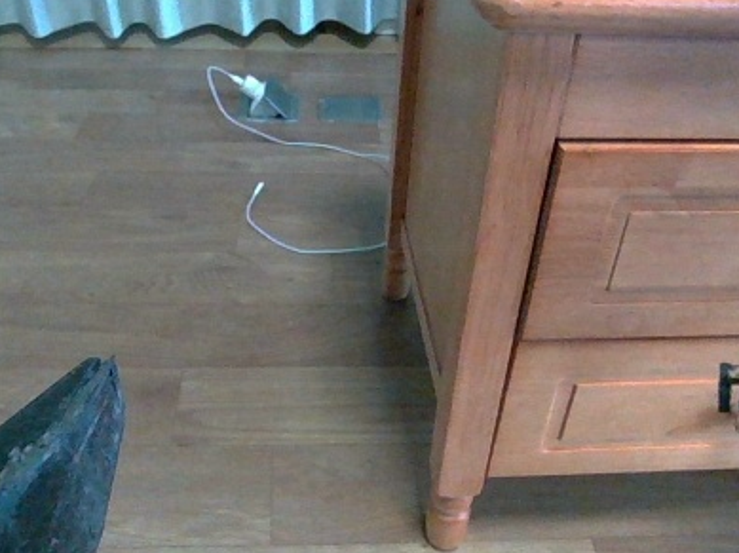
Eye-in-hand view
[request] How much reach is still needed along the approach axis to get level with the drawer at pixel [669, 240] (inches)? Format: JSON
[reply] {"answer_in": 13.0}
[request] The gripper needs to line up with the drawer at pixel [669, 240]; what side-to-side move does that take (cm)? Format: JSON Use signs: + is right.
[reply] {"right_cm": 19.5}
